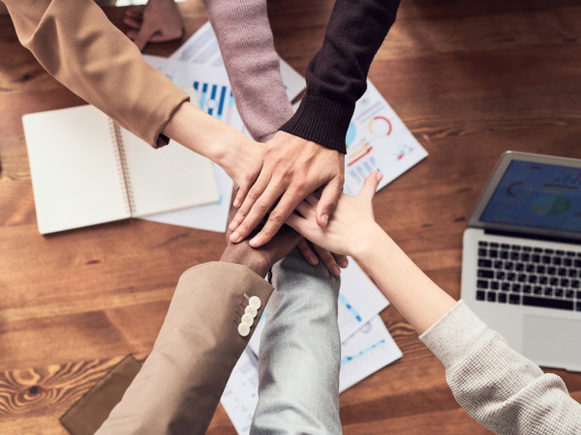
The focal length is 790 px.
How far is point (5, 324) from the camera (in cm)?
114.6
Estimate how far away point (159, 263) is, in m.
1.167
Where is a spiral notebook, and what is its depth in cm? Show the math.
Pixel: (106, 171)
Endpoints: (28, 156), (216, 188)
Size in the image = sqrt((216 - 28)**2 + (188 - 156)**2) = 191 px
True size ~ 28.4 cm
Distance = focal length * true size / size in the image = 790 * 28.4 / 191 = 117.5 cm
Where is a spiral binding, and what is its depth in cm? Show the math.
Pixel: (122, 167)
Endpoints: (111, 120), (132, 216)
Size in the image = sqrt((132 - 111)**2 + (216 - 120)**2) = 98 px
True size ~ 14.6 cm
Distance = focal length * true size / size in the image = 790 * 14.6 / 98 = 117.7 cm
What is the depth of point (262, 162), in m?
1.071
